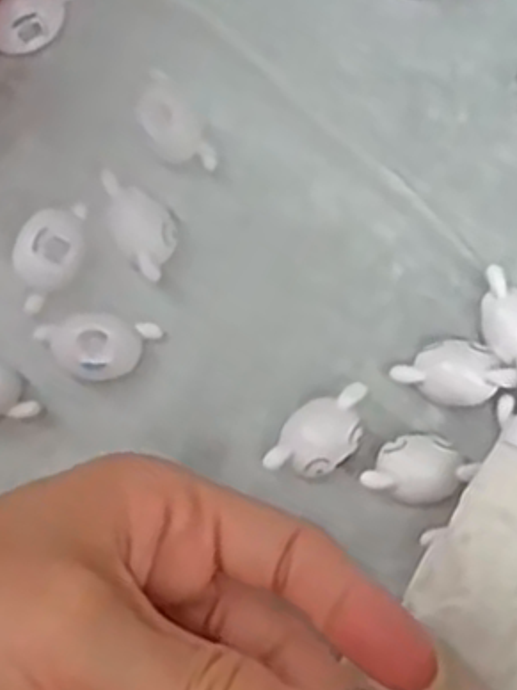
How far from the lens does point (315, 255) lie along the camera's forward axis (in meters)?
0.320

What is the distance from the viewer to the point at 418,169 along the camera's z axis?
1.062ft

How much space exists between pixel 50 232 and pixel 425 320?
0.110m

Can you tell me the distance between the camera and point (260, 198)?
12.80 inches

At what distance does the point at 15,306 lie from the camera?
0.312 metres

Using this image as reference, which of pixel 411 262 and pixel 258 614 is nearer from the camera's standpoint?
pixel 258 614

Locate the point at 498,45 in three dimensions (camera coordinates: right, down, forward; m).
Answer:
(0.075, -0.094, 0.338)

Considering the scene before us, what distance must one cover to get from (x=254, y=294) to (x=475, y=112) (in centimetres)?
8.9

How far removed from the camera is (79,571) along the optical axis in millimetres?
200

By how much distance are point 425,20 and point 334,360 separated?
0.112 meters

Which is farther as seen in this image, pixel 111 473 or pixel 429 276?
pixel 429 276

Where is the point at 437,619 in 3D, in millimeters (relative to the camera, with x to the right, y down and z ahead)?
(45, 68, 272)

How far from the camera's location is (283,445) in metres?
0.294

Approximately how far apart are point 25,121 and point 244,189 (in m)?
0.068

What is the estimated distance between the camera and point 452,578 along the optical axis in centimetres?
27.3

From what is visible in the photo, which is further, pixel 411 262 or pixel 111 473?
pixel 411 262

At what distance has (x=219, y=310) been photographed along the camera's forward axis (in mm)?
312

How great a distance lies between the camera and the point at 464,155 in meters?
0.327

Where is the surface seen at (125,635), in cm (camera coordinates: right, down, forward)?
(-2.4, 5.2, 19.8)

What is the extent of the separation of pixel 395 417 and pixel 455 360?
25mm
